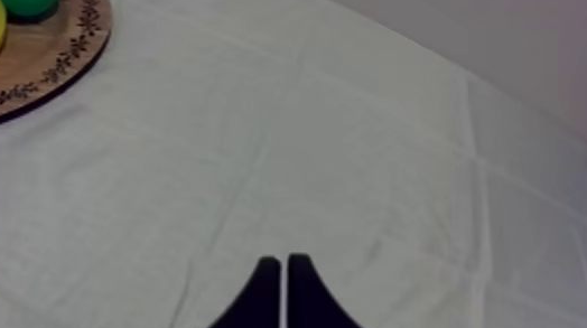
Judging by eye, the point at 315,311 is 8.0 centimeters from the camera.
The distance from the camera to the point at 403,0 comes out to 57.3 centimeters.
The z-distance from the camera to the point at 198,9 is 50.5 centimeters.
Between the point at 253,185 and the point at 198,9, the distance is 27.7 centimeters.
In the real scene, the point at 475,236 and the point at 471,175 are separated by 8.3 centimeters, point to point.
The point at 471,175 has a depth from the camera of 42.3 centimeters.
